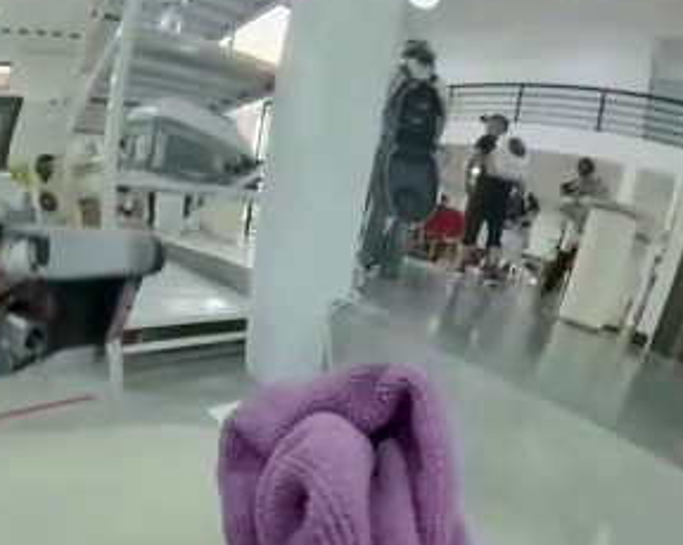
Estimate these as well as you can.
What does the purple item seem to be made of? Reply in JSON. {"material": "fabric"}
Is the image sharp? No, it is rather blurry and soft, especially in the background.
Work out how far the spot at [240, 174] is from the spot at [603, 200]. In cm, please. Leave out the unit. 192.5
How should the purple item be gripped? Gently, by a raised fold
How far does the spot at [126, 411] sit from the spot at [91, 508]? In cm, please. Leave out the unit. 36.1
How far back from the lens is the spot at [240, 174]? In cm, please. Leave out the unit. 118.2
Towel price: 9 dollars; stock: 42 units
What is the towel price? 9 dollars
